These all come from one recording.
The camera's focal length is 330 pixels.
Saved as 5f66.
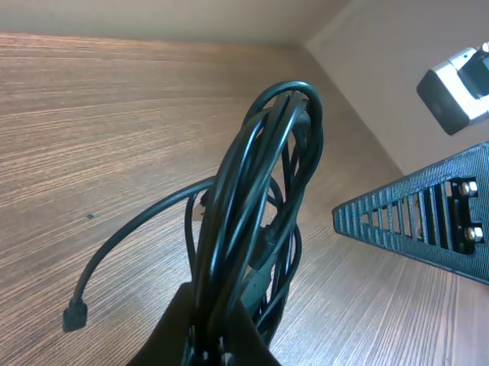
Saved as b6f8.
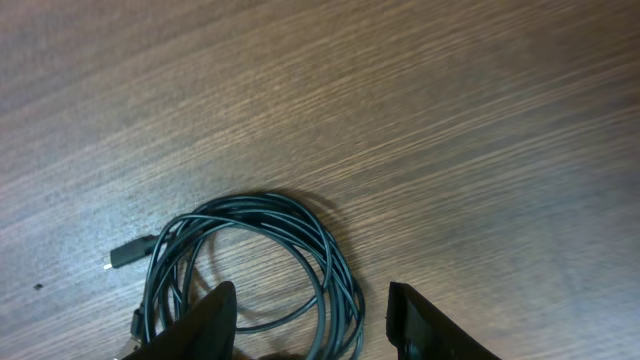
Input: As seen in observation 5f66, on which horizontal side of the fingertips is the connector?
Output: left
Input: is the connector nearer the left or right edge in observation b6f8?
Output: left
